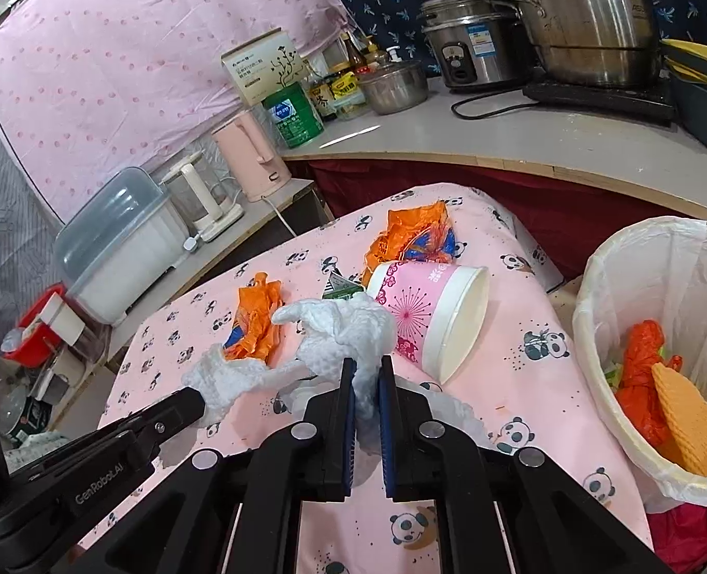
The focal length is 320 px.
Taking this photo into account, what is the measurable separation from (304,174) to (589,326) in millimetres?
879

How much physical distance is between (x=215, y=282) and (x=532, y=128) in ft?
1.915

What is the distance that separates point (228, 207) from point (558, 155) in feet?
2.574

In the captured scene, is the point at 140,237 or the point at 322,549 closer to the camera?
the point at 322,549

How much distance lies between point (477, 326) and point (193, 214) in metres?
0.825

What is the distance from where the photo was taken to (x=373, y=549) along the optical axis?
0.495 feet

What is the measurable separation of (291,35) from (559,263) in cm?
113.1

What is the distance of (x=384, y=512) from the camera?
16.8 cm

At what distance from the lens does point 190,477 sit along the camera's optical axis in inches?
2.32

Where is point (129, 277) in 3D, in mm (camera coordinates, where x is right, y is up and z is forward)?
(-590, 27, 695)

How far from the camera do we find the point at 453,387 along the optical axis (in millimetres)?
214

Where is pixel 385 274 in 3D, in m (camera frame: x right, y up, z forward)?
(0.025, 0.010, 0.252)

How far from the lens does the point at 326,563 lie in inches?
6.03

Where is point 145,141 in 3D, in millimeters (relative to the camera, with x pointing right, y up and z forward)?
(-643, 446, 758)

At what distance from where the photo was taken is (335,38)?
100.5cm

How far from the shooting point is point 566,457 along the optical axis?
137 mm

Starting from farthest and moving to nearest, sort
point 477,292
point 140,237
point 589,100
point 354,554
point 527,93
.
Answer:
1. point 140,237
2. point 527,93
3. point 589,100
4. point 477,292
5. point 354,554

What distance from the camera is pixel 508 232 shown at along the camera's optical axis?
0.314 m

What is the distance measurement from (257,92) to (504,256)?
0.837 meters

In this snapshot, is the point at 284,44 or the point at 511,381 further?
the point at 284,44

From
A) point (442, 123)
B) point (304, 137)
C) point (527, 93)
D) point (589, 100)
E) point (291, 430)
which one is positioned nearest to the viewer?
point (291, 430)

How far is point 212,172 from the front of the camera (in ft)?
2.637

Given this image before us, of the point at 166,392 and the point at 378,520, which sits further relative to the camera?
the point at 166,392
